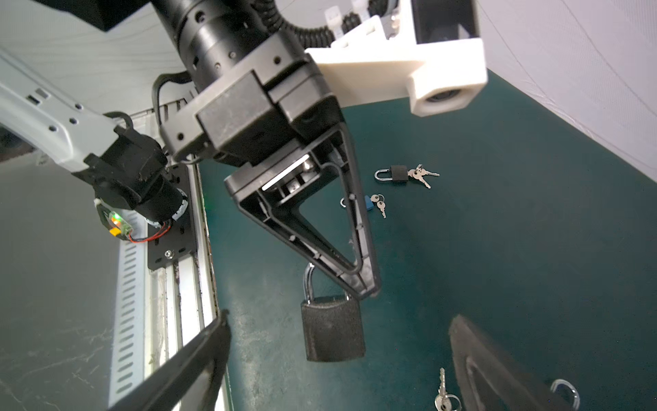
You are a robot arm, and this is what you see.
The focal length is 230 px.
In a sideways sweep starting at the far left edge of the camera view, does the gripper line up with the loose key @ (x=442, y=387) before or after its current spot?
[1] after
[2] before
1

If pixel rows were numbered from the bottom of the photo upward, which of the smaller black padlock @ (x=397, y=173) or the loose key @ (x=442, y=387) would sit on a lower-numbered row?
[1] the loose key
[2] the smaller black padlock
1

